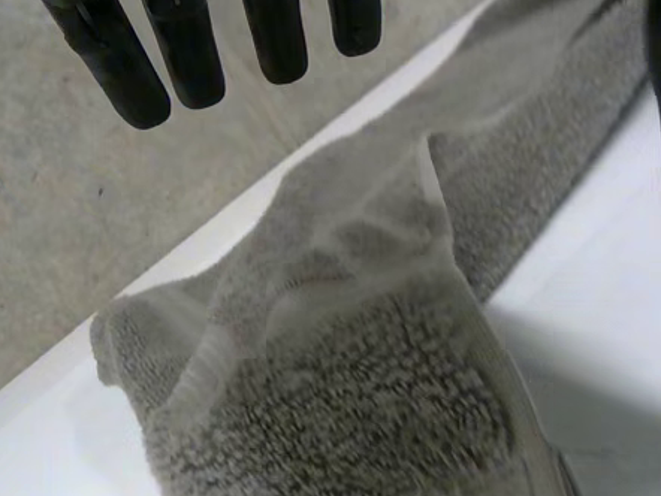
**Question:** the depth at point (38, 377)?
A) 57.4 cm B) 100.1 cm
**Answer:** A

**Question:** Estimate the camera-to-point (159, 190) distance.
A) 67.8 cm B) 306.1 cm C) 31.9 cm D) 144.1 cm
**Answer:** A

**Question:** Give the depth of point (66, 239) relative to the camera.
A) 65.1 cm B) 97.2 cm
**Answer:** A

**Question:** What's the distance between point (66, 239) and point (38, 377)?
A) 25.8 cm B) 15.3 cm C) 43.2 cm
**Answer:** B

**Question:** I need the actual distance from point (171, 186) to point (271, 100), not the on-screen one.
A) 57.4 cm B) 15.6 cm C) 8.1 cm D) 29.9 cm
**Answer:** B

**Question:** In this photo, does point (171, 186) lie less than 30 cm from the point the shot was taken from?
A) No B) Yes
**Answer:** A

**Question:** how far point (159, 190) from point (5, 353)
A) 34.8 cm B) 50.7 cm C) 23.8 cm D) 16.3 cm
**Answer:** C

